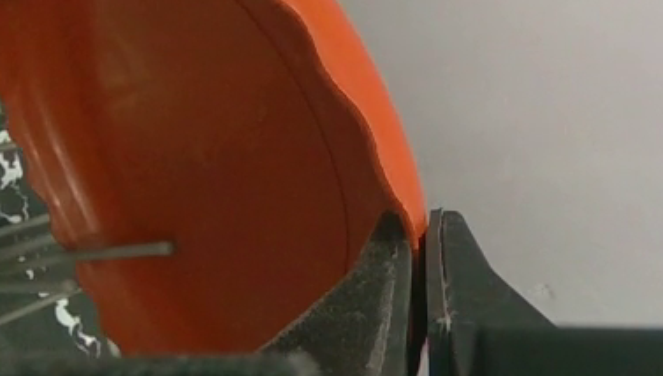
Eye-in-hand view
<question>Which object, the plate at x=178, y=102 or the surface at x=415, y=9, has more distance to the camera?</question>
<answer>surface at x=415, y=9</answer>
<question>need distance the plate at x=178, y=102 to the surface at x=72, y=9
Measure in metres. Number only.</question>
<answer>0.038</answer>
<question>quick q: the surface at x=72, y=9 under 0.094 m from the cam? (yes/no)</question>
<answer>no</answer>
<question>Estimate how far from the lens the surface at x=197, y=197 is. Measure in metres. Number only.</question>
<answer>0.196</answer>
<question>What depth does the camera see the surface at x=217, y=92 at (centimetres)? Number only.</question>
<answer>17.6</answer>
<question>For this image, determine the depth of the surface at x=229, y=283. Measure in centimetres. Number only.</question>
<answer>19.9</answer>
